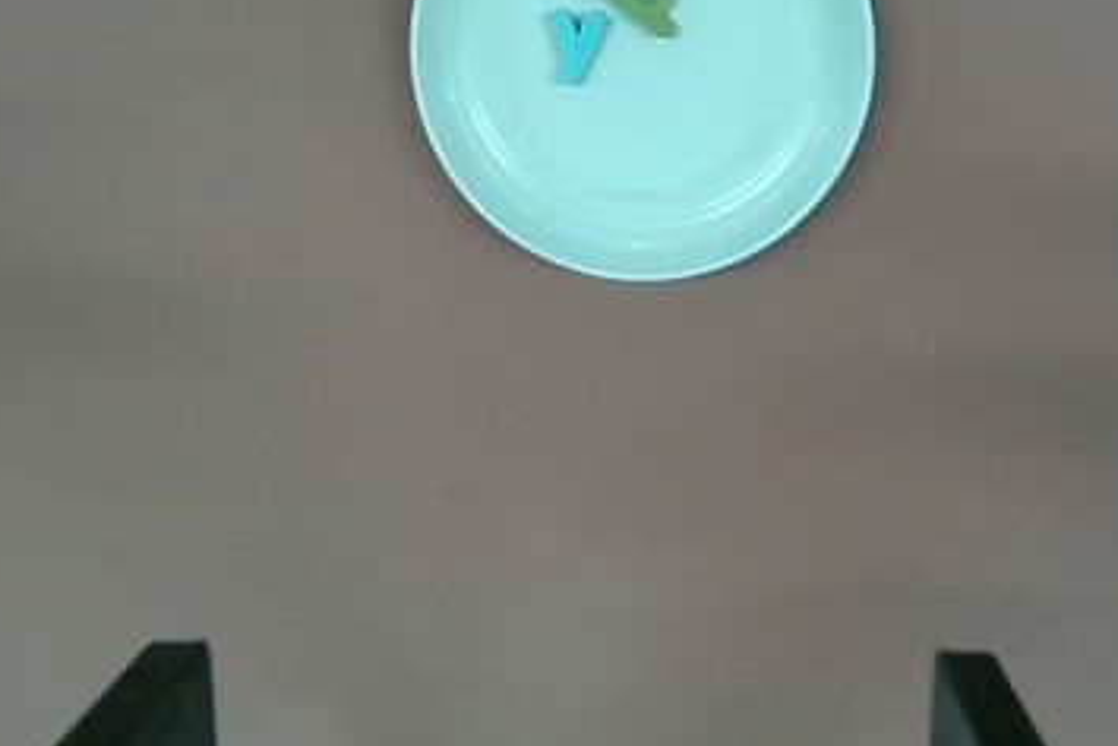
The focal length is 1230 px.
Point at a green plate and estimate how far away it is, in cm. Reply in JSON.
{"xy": [690, 181], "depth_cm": 56.1}
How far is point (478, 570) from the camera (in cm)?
62.7
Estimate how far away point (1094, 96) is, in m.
0.548
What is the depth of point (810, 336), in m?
0.585
